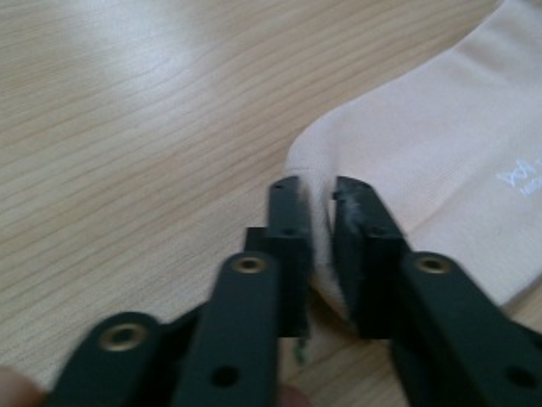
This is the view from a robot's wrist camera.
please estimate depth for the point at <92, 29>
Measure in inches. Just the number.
6.8
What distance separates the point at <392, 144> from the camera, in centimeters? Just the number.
12.1
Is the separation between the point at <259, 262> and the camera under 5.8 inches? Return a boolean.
true
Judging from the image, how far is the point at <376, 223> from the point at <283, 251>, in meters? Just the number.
0.021
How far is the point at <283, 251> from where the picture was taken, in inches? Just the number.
2.9
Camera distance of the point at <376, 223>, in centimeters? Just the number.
7.7
